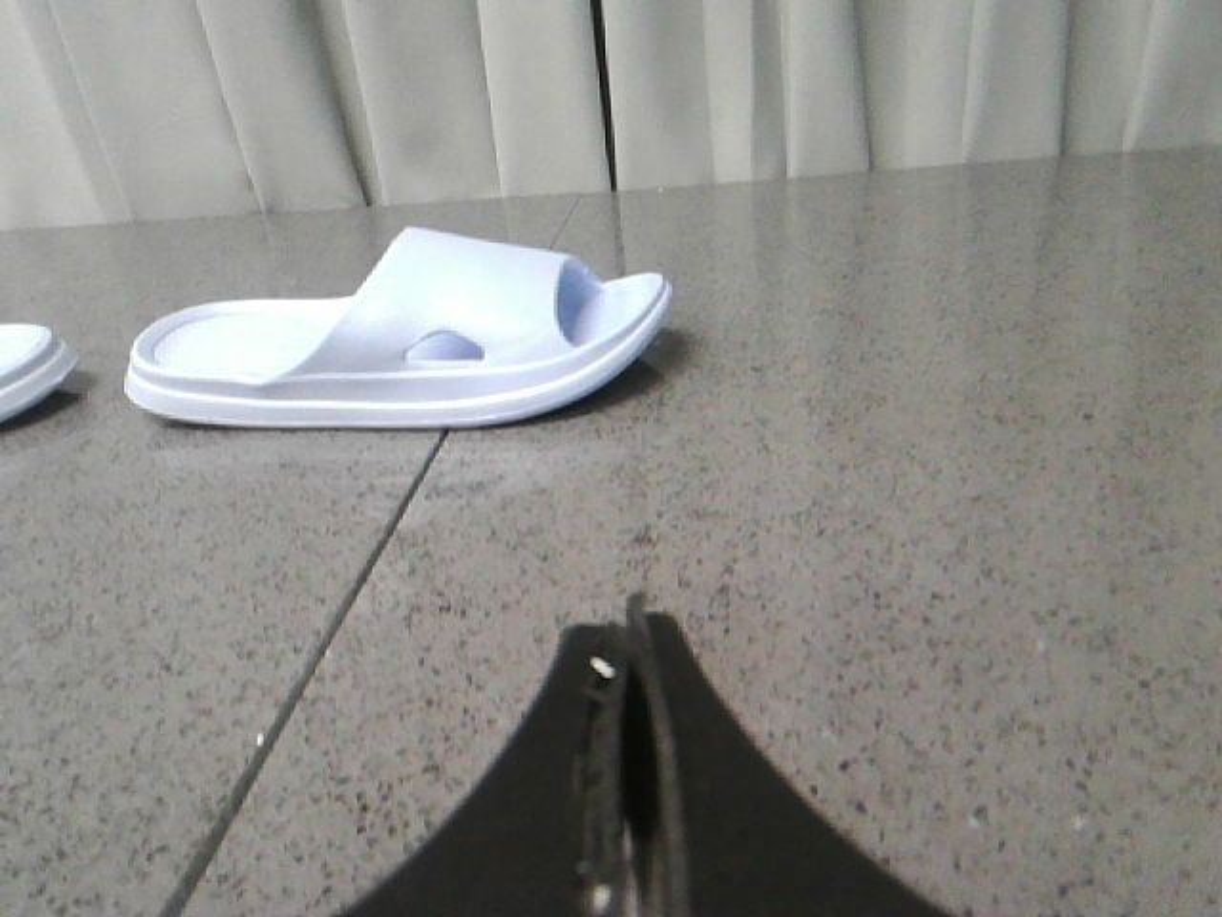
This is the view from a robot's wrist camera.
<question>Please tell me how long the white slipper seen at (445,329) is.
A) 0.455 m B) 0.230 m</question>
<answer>B)</answer>
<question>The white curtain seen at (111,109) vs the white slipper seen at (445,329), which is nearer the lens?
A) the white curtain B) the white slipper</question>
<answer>B)</answer>
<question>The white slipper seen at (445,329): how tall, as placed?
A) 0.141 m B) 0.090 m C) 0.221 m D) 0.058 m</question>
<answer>D)</answer>
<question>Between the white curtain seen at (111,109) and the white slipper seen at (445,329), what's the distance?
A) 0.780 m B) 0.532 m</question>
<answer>B)</answer>
